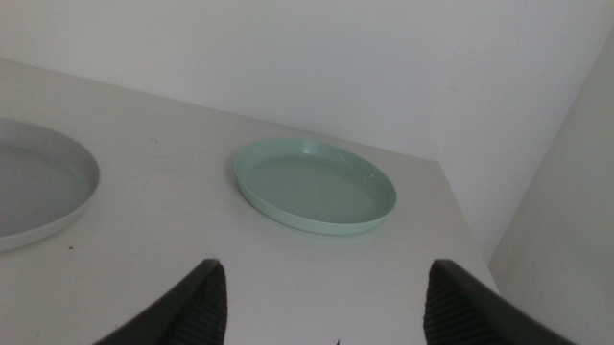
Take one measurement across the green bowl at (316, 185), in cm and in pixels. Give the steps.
Actual span ~ 18.2 cm
Edges: (233, 163), (392, 209)
Span in pixels = sqrt((392 - 233)**2 + (209 - 163)**2) = 166 px
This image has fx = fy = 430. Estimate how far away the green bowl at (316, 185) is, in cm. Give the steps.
Distance = focal length * actual span / span in pixels = 430 * 18.2 / 166 = 47.1 cm
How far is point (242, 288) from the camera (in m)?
0.338
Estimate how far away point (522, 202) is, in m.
0.696
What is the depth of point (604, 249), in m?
0.510
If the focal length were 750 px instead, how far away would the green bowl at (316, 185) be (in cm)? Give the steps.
Distance = focal length * actual span / span in pixels = 750 * 18.2 / 166 = 82.2 cm
